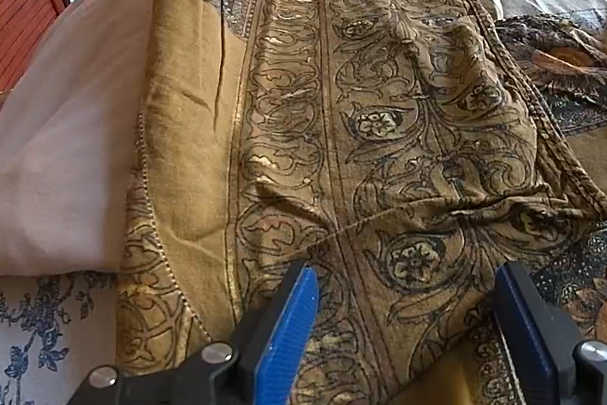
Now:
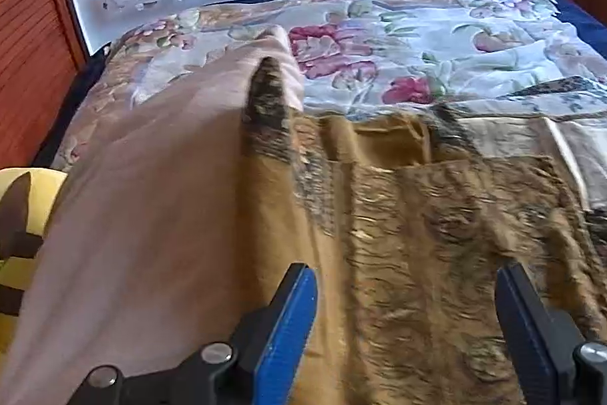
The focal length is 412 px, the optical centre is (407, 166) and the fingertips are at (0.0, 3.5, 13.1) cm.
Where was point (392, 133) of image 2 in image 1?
out of view
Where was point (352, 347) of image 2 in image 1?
[245, 118]
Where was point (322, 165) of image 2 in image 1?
out of view
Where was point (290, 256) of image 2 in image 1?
[188, 19]
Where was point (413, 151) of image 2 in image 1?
out of view
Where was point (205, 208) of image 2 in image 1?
[133, 21]
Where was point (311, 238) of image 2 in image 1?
[221, 32]
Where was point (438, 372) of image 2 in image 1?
[324, 136]
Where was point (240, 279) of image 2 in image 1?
[147, 51]
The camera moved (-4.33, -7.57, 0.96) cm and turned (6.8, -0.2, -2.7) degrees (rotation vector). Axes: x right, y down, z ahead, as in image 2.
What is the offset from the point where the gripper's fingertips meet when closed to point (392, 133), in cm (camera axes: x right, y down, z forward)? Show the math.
In image 1: out of view, so can't triangulate
Depth ≈ 24.1 cm
Right of the camera = (x - centre x) · depth / focal length = (392 - 407) · 24.1 / 412 = -0.9 cm
Down from the camera = (y - centre y) · depth / focal length = (133 - 166) · 24.1 / 412 = -1.9 cm
From the fingertips = (right, down, depth) - fingertips = (-0.9, -1.9, 24.1) - (0.0, 3.5, 13.1) = (-0.9, -5.4, 11.0) cm
If I closed now, would that point be between the fingertips? no
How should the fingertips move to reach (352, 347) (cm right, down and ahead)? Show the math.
In image 1: (245, 118)
Lens distortion: too large to triangulate
Depth ≈ 14.9 cm
Right of the camera ≈ -2.2 cm
Down from the camera ≈ 7.1 cm
From the fingertips = (right, down, depth) - fingertips = (-2.2, 7.1, 14.9) - (0.0, 3.5, 13.1) = (-2.2, 3.6, 1.8) cm
If I closed now, would that point be between the fingertips? no
